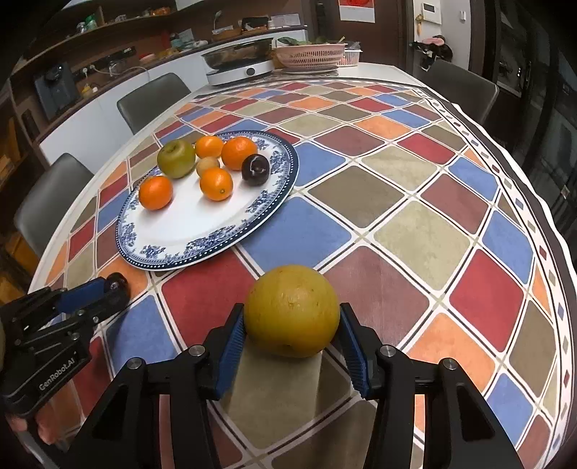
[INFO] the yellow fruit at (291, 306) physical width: 5 centimetres
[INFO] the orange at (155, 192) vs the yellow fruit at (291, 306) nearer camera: the yellow fruit
